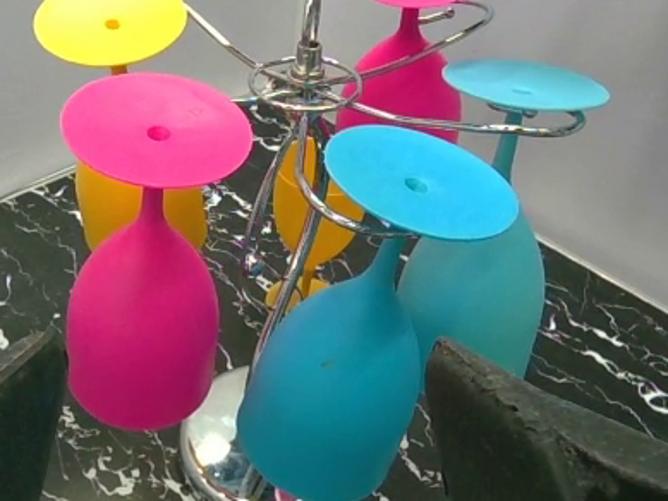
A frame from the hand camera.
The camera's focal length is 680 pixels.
**What's the range from the camera to the rack @ [306, 74]? I need it in cm.**
I'd estimate 32.4 centimetres.

**What's the range from the camera to the spot at [349, 259]? I need it in cm.**
Approximately 72.5 centimetres.

**I want to know how far the rack @ [306, 74] is from the spot at [644, 208]. I need it in cm.**
About 53.9 centimetres.

**What distance is there between the spot at [260, 467] and the spot at [163, 404]? I need it in cm.**
Around 5.8 centimetres.

